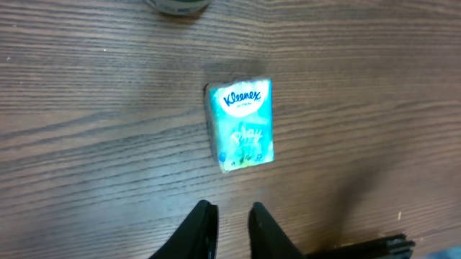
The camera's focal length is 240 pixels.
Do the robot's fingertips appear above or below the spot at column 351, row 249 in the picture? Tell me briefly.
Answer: In the picture, the robot's fingertips are above the spot at column 351, row 249.
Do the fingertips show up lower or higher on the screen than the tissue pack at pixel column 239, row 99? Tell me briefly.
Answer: In the camera image, the fingertips appear lower than the tissue pack at pixel column 239, row 99.
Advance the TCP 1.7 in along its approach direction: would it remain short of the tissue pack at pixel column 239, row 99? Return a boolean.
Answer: true
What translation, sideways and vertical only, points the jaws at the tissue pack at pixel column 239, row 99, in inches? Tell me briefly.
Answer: 0.3 in to the right and 0.5 in up, then it's aligned.
